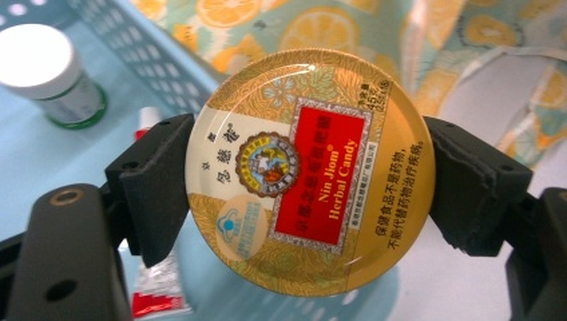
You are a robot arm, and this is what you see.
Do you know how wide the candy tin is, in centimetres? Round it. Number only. 6
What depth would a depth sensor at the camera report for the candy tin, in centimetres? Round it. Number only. 7
